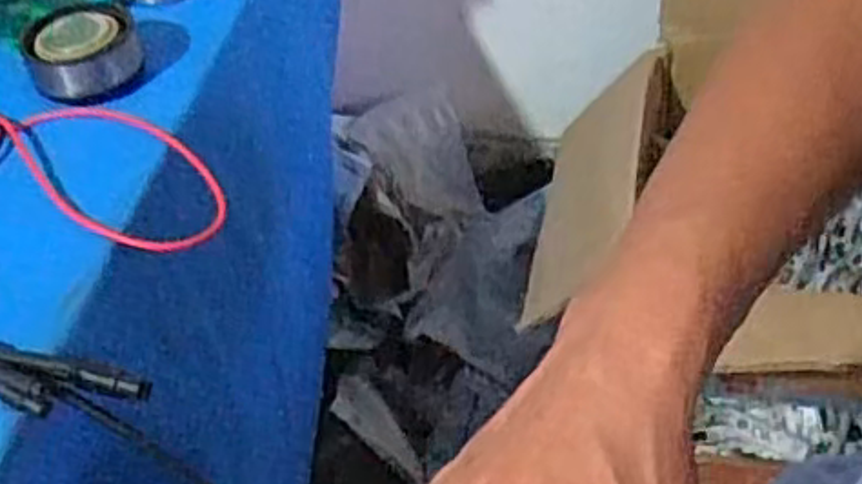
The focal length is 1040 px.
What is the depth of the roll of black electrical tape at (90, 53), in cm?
62.8
